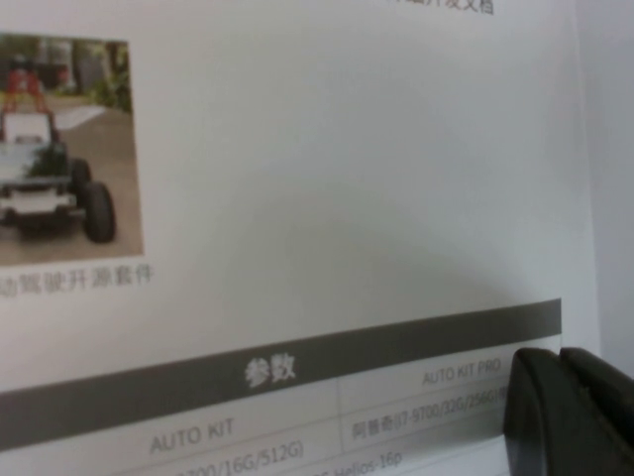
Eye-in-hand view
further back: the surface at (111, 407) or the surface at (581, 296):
The surface at (581, 296).
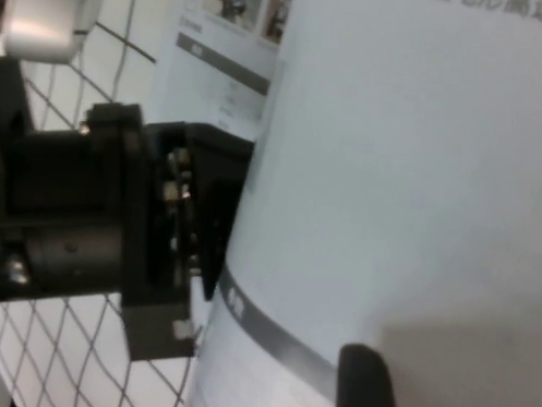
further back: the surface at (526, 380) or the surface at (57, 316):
The surface at (57, 316).
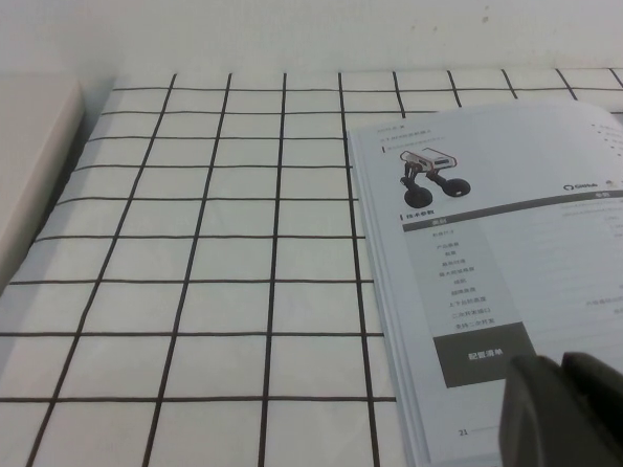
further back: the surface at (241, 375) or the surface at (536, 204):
The surface at (536, 204).
